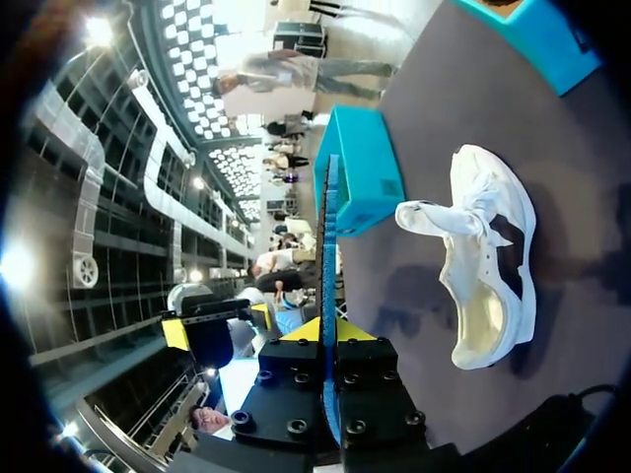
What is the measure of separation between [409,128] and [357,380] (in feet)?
1.604

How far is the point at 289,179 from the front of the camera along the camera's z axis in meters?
6.638

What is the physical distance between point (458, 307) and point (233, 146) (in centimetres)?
771.4

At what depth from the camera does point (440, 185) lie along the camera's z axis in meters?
0.342

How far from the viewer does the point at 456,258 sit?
0.678ft

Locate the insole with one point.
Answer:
(328,245)

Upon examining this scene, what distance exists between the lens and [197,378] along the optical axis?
15.924 feet

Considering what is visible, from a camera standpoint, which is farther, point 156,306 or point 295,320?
point 156,306

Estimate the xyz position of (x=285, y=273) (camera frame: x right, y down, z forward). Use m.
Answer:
(-0.608, 0.432, 2.805)

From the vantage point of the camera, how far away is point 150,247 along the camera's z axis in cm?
394.4

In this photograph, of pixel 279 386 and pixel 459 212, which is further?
pixel 459 212

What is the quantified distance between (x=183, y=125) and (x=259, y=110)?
271.9cm

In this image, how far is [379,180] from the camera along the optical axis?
1.474 ft

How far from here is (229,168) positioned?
21.566 ft

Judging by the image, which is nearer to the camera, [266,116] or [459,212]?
[459,212]

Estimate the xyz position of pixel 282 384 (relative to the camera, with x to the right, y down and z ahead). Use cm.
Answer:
(-1.8, 5.4, 6.3)

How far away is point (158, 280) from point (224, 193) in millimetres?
4059

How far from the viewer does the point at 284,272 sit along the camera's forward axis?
9.216ft
